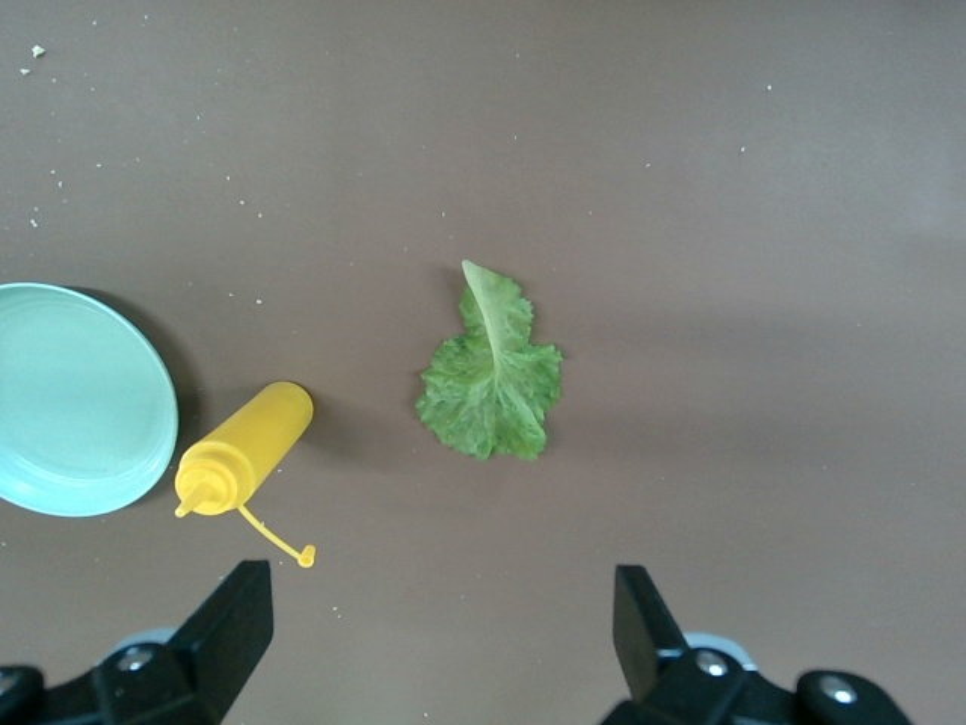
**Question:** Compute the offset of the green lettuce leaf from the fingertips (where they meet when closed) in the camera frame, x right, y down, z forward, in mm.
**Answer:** (14, -47, 303)

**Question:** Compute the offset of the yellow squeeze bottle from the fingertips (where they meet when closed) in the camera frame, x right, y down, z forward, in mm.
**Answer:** (-147, 2, 184)

